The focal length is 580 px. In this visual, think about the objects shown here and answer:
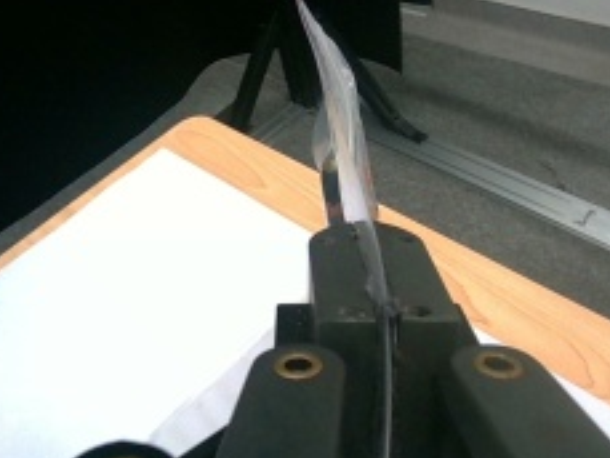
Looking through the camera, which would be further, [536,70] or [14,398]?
[536,70]

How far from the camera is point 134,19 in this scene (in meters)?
1.29

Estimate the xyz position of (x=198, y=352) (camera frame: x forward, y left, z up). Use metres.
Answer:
(0.384, 0.070, -0.082)

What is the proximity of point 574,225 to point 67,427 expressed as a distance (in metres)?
1.08

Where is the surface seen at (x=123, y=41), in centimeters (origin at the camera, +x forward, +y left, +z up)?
(129.8, 40.3, 41.8)

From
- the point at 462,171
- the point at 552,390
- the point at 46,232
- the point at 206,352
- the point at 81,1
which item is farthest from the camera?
the point at 462,171

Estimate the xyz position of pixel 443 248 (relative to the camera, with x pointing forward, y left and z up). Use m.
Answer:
(0.425, -0.102, -0.015)

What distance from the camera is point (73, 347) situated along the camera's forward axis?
40.7 centimetres

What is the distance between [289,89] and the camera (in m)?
1.62

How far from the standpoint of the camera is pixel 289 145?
1535mm

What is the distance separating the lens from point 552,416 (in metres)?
0.06

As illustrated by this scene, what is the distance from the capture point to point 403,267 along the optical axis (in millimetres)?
92

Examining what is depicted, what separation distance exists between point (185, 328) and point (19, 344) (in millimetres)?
126

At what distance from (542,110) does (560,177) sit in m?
0.23

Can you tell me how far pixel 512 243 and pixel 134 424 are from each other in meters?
0.99

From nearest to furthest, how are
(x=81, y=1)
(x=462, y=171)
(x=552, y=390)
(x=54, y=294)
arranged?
(x=552, y=390) < (x=54, y=294) < (x=81, y=1) < (x=462, y=171)

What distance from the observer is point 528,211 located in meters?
1.23

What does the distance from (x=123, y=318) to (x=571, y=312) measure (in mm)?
305

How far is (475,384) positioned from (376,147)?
141.6 cm

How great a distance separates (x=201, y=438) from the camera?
0.27 m

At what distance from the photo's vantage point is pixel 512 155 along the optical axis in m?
1.35

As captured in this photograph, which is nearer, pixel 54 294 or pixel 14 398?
pixel 14 398

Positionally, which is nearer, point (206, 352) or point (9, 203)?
point (206, 352)
